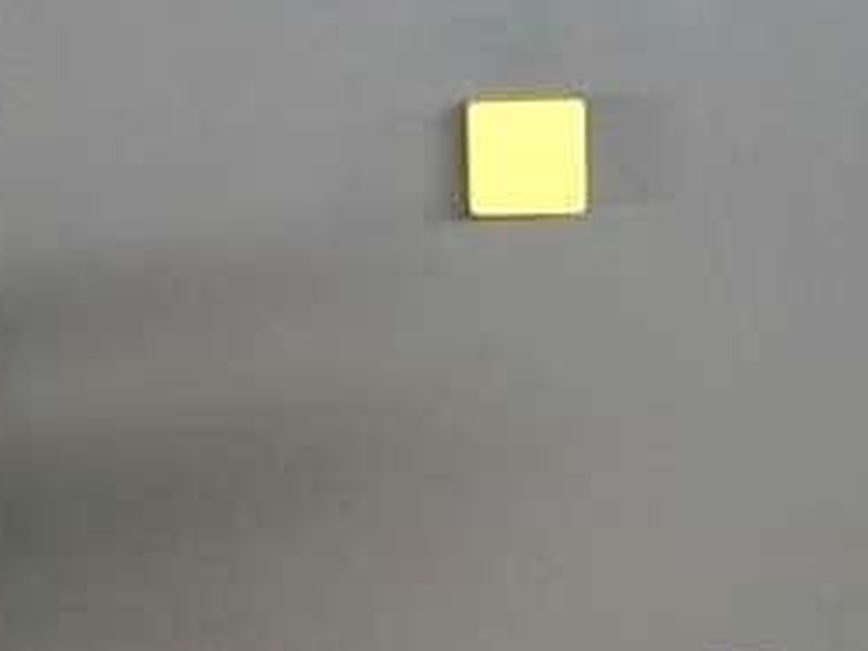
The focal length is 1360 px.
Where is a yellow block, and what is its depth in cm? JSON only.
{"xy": [523, 141], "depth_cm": 60.3}
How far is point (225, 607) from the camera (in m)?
0.66
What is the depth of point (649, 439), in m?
0.65
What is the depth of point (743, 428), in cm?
64.9
